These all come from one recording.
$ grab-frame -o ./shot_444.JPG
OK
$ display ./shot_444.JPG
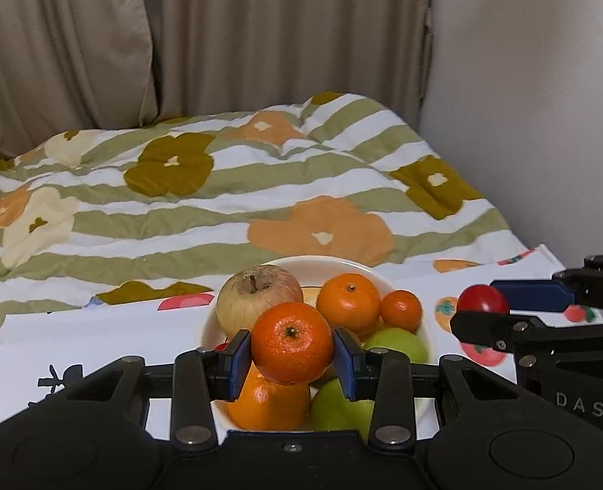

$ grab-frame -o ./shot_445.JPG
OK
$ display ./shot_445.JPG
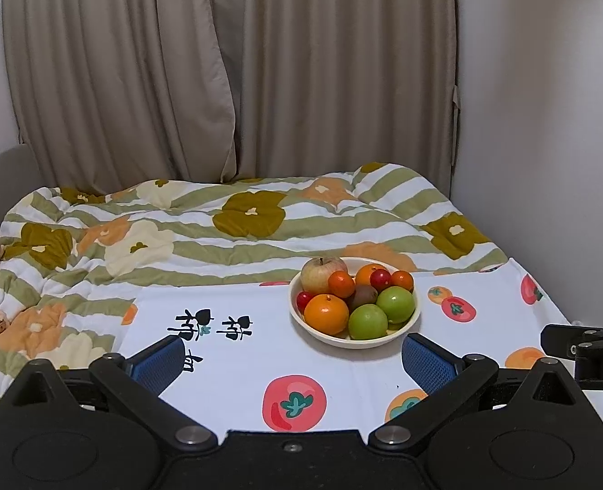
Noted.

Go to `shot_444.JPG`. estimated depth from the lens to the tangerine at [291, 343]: 5.3 in
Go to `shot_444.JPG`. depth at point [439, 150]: 49.1 in
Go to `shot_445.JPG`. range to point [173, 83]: 47.8 in
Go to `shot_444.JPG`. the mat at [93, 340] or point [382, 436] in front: point [382, 436]
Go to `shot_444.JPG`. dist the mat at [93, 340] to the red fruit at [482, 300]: 13.3 in
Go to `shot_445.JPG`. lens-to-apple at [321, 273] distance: 19.4 in
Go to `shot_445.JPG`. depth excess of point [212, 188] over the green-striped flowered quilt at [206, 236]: 8.8 in
